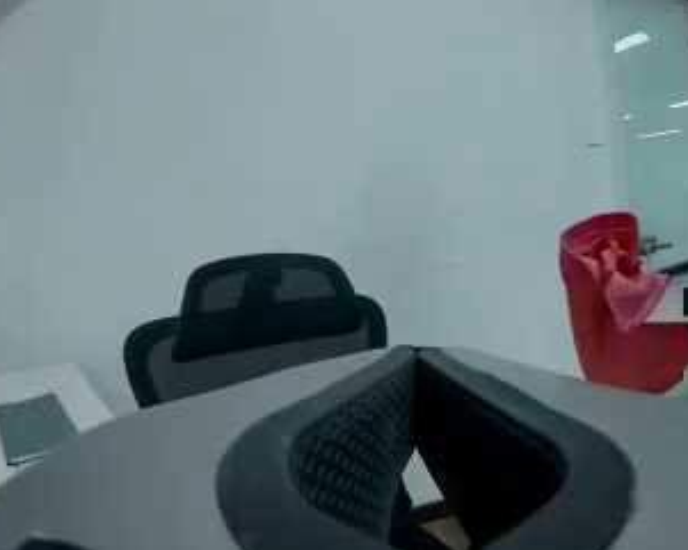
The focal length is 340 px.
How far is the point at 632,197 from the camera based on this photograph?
111.5 centimetres

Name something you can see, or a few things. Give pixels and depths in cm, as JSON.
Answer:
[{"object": "cloth", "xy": [613, 293], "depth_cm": 18.8}, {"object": "chair", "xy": [259, 316], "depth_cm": 69.0}]

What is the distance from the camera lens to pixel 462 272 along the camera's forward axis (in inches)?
42.18

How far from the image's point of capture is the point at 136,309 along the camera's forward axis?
95.7 cm

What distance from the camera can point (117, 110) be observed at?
84.1 cm

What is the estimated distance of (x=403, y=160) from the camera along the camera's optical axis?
3.199ft

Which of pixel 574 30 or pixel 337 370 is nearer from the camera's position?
pixel 337 370

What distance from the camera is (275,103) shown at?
2.937 feet

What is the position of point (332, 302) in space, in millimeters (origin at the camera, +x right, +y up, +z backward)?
(-23, -55, -716)

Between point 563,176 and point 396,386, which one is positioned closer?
point 396,386

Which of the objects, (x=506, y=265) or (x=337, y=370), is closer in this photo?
(x=337, y=370)

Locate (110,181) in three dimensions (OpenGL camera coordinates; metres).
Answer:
(-0.658, 0.223, -0.880)

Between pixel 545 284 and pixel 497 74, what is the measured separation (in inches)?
30.88

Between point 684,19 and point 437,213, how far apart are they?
1.913 metres

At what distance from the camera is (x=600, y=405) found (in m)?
0.070

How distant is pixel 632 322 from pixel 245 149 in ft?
3.094

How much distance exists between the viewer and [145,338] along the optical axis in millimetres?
642

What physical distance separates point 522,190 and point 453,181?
0.885 feet
